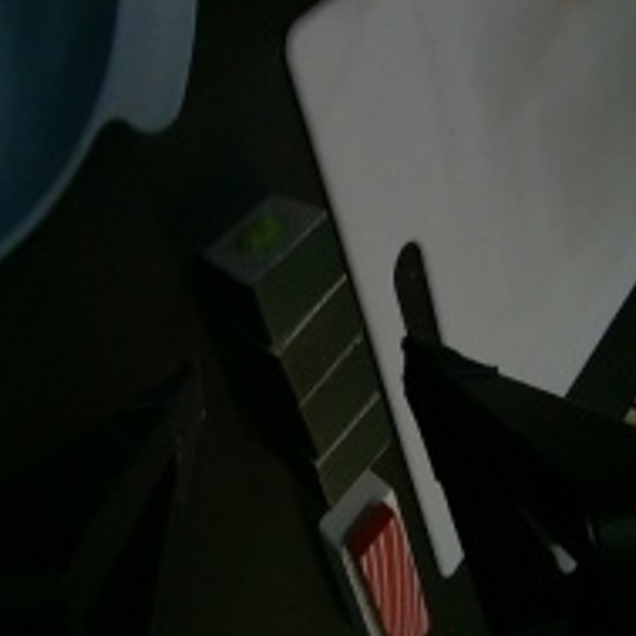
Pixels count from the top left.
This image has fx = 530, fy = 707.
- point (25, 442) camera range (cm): 17.0
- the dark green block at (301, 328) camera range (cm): 17.6
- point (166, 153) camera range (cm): 17.5
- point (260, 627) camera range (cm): 25.3
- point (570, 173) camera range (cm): 31.6
